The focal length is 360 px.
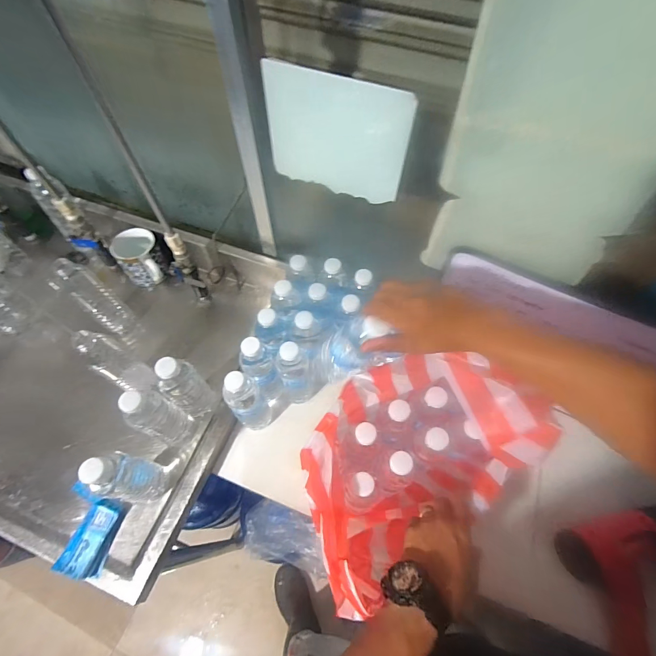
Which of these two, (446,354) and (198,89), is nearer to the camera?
(446,354)

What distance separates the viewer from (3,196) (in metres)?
0.813

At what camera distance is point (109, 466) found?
1.538 feet

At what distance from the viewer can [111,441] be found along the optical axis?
65.0cm

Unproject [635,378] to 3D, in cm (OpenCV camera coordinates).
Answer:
(25.5, 4.2, 29.6)

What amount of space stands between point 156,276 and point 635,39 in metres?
0.807

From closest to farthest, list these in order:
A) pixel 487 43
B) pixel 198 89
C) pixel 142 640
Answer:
1. pixel 487 43
2. pixel 198 89
3. pixel 142 640

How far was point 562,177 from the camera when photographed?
1.435 ft

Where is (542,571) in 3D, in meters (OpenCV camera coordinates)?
(0.362, 0.411, 0.602)

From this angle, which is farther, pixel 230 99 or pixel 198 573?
pixel 198 573

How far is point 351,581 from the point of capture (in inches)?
15.51

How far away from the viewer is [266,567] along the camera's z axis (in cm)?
127.6

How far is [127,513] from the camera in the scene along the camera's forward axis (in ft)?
1.996

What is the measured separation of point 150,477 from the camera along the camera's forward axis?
56.6cm

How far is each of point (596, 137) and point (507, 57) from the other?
0.137 metres

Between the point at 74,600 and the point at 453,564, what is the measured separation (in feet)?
4.983

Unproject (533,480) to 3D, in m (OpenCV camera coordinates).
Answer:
(0.373, 0.277, 0.646)

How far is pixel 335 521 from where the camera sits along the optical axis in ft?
1.419

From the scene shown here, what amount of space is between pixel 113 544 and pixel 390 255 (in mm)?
698

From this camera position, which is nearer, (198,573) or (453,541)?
(453,541)

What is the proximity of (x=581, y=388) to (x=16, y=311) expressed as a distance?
1038mm

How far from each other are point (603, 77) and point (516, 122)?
79 mm

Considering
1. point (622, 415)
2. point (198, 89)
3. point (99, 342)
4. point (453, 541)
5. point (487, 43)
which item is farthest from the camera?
point (198, 89)
